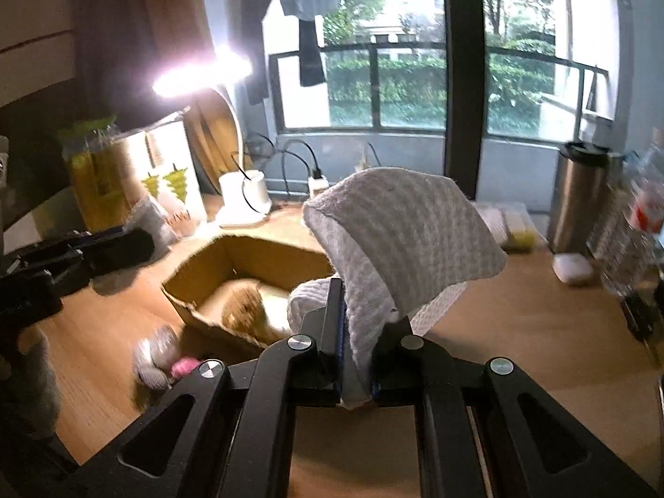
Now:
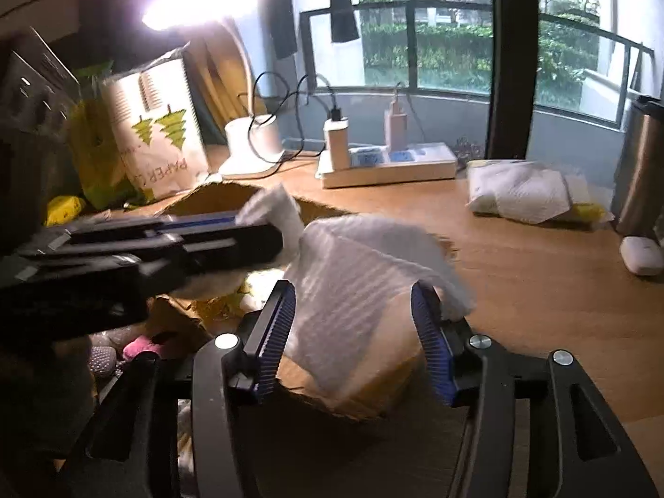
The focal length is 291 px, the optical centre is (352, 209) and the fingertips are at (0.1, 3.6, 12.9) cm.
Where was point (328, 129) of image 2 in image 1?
[313, 188]
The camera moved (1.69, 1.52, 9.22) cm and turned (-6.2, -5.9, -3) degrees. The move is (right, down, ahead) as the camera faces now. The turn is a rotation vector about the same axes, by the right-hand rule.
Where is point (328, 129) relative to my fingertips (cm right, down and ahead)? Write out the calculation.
In image 1: (313, 188)
Lens distortion: too large to triangulate
Depth ≈ 35.1 cm
Right of the camera ≈ -3.0 cm
Down from the camera ≈ -9.9 cm
Offset = (right, down, depth) - fingertips = (-3.0, -9.9, 35.1) - (0.1, 3.6, 12.9) = (-3.1, -13.5, 22.2) cm
Between the fingers? no
